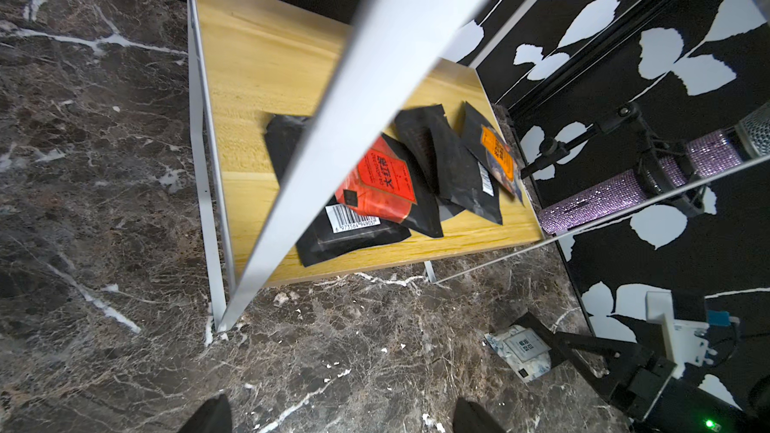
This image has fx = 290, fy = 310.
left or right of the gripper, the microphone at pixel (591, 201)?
Right.

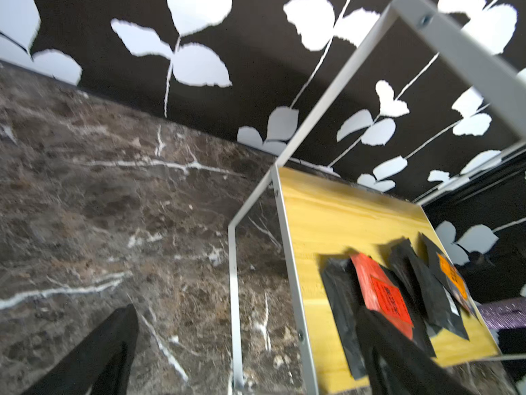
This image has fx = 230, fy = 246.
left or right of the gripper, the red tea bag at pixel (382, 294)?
Right.

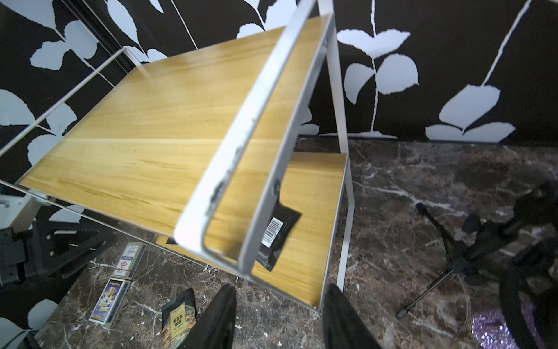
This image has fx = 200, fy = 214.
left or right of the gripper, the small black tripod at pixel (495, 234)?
Right.

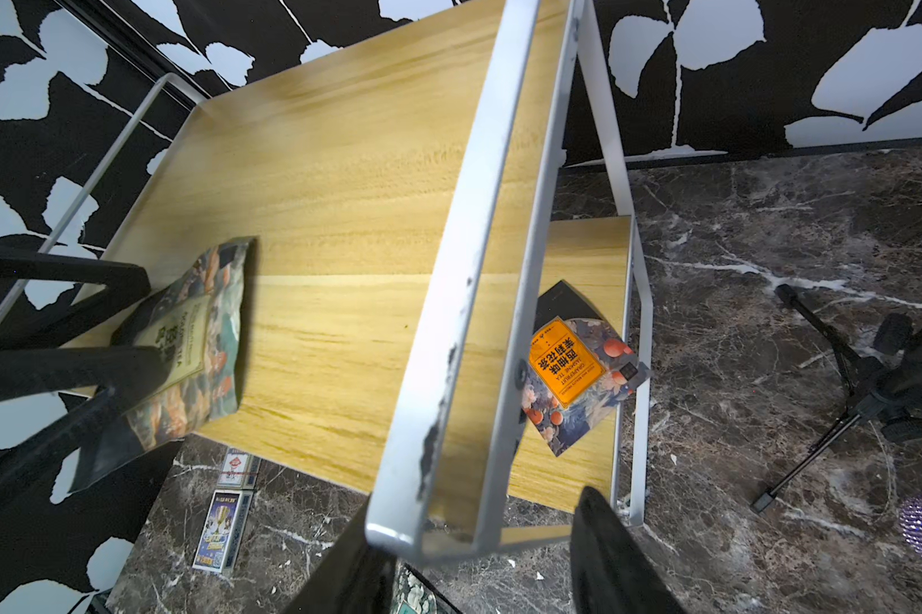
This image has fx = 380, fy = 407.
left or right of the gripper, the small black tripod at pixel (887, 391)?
Right.

